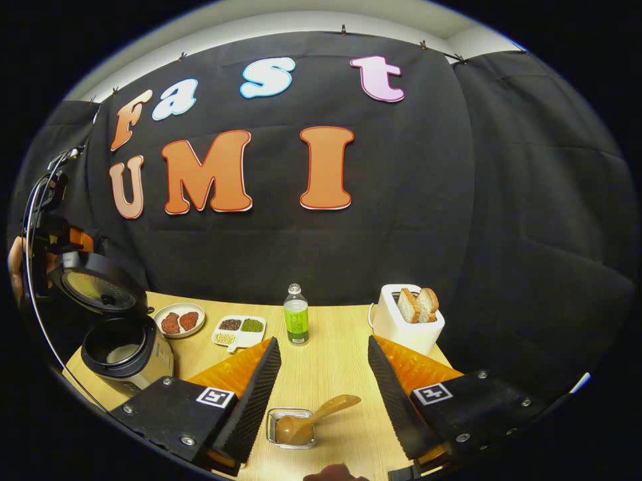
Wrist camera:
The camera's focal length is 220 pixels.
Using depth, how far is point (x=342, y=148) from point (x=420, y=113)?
35.7 cm.
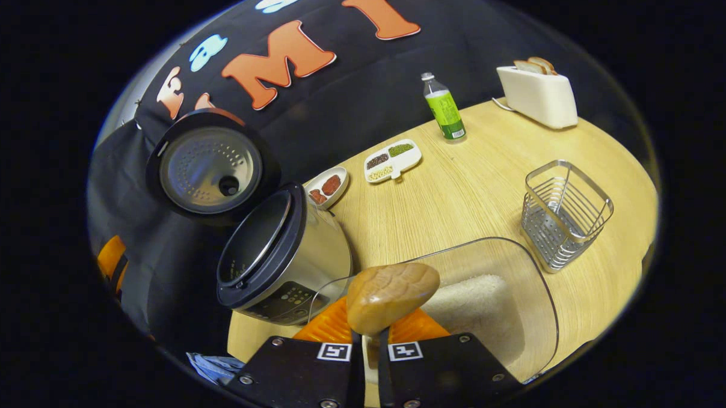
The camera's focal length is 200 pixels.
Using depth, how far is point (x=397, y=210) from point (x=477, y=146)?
25.7 cm.
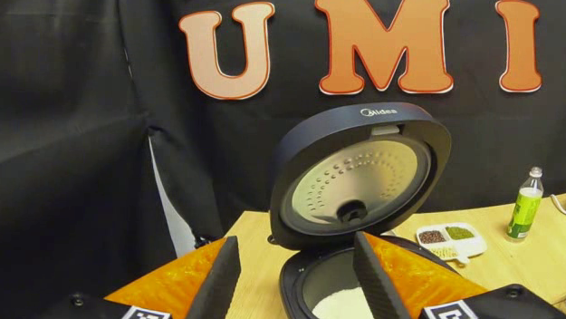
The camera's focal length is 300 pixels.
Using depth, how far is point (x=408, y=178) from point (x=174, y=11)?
91.3 cm.
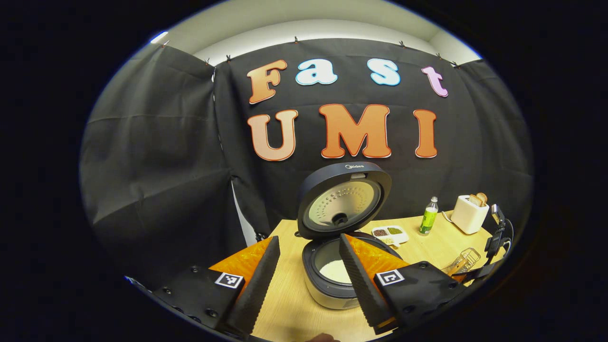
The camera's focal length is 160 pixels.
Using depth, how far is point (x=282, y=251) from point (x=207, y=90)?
123.8 cm.
